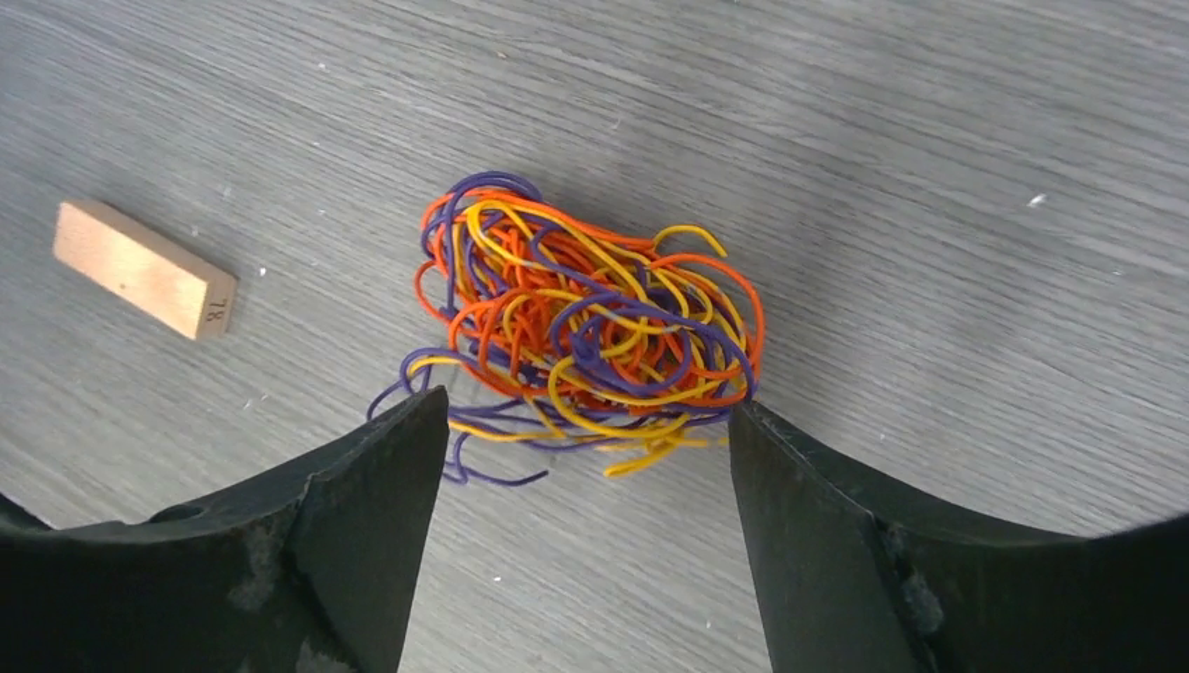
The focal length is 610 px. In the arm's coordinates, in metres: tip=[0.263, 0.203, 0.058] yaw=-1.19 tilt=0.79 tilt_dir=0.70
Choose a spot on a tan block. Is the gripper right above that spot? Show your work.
Tan block: at (150, 272)
Going straight down, the gripper lands at: (596, 399)
Error right in the image ≈ -0.182 m
Error up in the image ≈ 0.029 m
Image right, in the arm's axes = (cos(yaw), sin(yaw)) = (cos(-1.19), sin(-1.19)) = (0.372, -0.928)
Image up, in the arm's axes = (-sin(yaw), cos(yaw)) = (0.928, 0.372)
Move = error right × image right + error up × image up = -0.182 × (0.372, -0.928) + 0.029 × (0.928, 0.372) = (-0.041, 0.180) m
Goal = tip + move = (0.263, 0.203) + (-0.041, 0.180) = (0.222, 0.383) m
Distance to move = √((-0.041)² + 0.180²) = 0.185 m
Lined up (within 0.02 m)? 0.185 ≥ 0.02, so no
